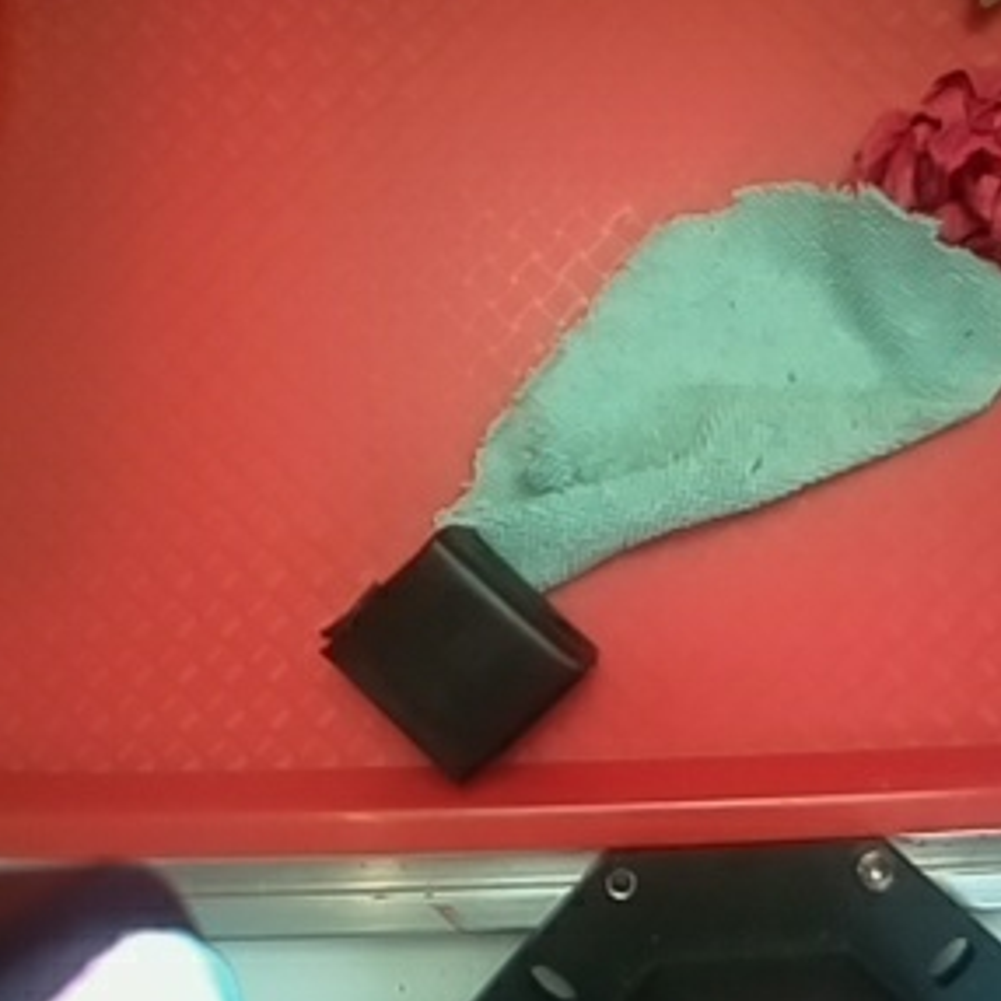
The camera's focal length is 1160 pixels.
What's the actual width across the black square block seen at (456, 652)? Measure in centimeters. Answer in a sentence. The estimated width of the black square block seen at (456, 652) is 5.0 cm.
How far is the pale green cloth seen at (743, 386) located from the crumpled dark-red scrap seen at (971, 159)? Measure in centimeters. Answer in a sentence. The distance separating the pale green cloth seen at (743, 386) and the crumpled dark-red scrap seen at (971, 159) is roughly 7.7 cm.
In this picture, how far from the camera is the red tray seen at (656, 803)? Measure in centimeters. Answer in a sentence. The camera is separated from the red tray seen at (656, 803) by 27.8 cm.
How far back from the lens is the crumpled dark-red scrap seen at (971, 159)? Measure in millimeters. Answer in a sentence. In this image, the depth of the crumpled dark-red scrap seen at (971, 159) is roughly 270 mm.
